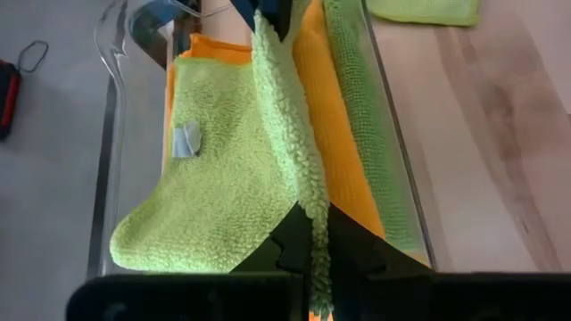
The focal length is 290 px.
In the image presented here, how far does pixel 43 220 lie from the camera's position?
59.15 inches

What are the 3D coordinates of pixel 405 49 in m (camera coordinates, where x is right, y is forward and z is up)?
(0.091, 0.222, 0.088)

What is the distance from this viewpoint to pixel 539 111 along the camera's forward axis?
0.18 meters

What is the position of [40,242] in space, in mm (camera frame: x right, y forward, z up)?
(-1274, 1471, -411)

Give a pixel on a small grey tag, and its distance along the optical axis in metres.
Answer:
(186,140), 0.236 metres

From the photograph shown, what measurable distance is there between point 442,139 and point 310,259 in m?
0.17

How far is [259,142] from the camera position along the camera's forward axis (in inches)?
8.14

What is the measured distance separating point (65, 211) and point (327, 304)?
181.8 cm

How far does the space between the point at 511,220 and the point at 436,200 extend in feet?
0.14

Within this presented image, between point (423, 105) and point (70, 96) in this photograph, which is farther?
point (70, 96)

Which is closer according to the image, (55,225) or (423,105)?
(423,105)

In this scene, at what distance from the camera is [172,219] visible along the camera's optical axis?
0.20 meters

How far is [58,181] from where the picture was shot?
5.055ft

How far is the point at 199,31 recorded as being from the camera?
29.6cm

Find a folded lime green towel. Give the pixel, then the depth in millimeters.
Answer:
(223,178), 207 millimeters

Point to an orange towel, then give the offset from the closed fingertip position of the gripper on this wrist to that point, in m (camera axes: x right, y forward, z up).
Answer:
[343, 160], offset (0.016, 0.024, 0.020)

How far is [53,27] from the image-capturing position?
190.7cm

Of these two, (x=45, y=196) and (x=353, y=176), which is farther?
(x=45, y=196)

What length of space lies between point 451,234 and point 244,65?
209mm

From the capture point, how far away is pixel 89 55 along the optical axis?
1717 millimetres
